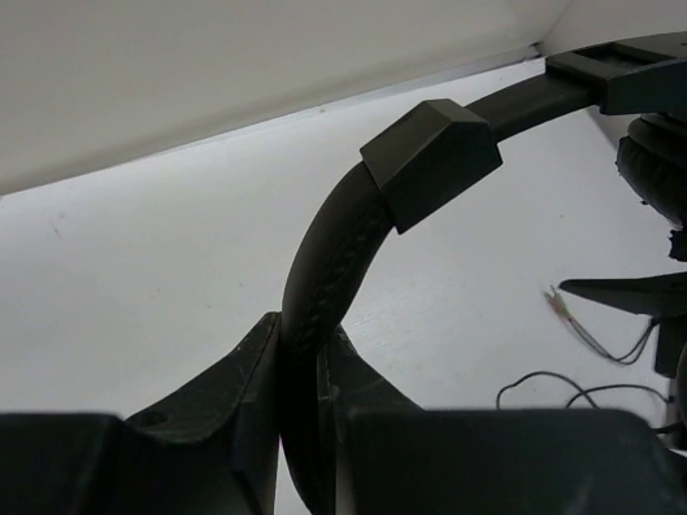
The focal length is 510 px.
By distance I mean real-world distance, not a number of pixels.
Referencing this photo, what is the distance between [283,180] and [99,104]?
0.231 meters

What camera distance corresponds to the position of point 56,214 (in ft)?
1.883

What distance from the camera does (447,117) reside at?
101 millimetres

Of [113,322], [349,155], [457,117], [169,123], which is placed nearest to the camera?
[457,117]

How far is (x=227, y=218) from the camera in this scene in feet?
2.037

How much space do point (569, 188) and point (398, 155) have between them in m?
0.743

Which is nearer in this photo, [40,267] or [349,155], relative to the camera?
[40,267]

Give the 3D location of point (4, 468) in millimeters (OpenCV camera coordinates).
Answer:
(-22, 14, 32)

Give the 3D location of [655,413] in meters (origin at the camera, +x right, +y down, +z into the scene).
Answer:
(0.393, 0.197, 0.642)

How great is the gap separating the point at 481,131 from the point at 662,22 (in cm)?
83.4

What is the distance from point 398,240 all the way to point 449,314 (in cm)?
11.5

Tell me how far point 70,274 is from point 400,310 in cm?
38.1

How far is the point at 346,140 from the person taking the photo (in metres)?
0.711

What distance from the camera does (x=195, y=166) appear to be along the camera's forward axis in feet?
2.103

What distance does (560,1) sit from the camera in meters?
0.824

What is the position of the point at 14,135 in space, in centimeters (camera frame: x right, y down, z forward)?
(-34.5, -12.8, 52.1)

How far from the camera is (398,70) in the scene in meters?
0.766

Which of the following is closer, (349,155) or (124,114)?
(124,114)

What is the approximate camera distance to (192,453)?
49 millimetres

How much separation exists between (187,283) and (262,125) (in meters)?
0.248

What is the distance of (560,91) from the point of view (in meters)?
0.107

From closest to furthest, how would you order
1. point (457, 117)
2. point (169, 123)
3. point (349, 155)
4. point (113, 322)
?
1. point (457, 117)
2. point (113, 322)
3. point (169, 123)
4. point (349, 155)

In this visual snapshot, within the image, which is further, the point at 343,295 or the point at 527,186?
the point at 527,186
